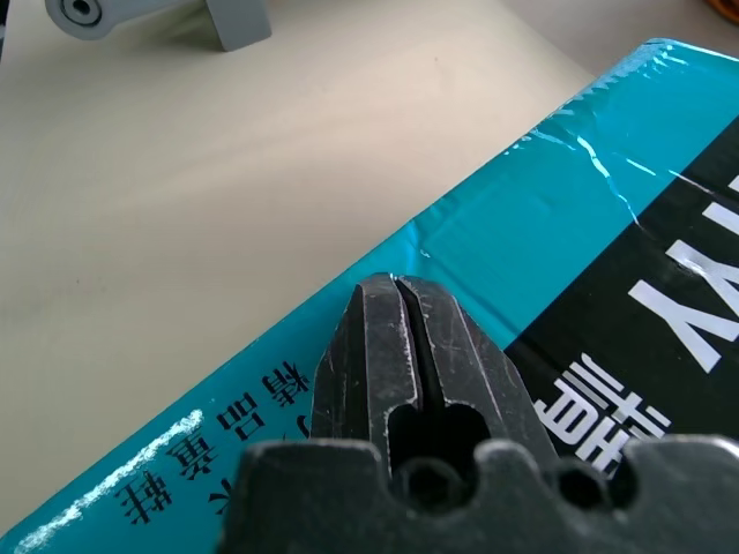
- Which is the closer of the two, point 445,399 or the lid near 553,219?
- Point 445,399.
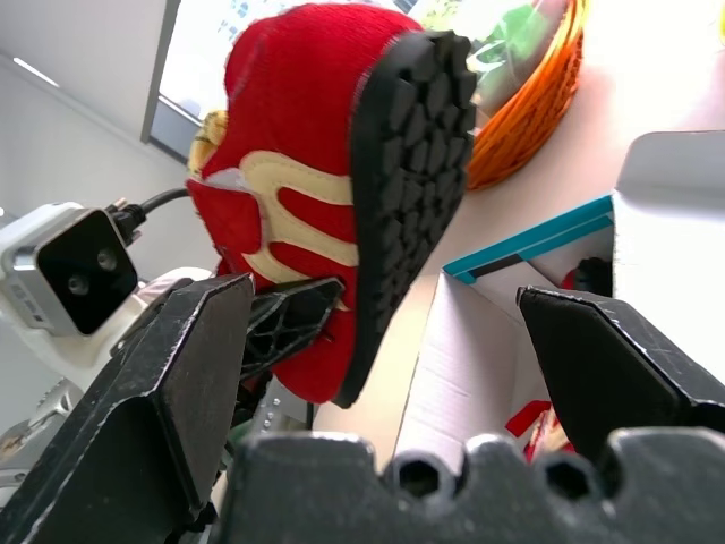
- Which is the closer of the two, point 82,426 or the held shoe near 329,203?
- Point 82,426.
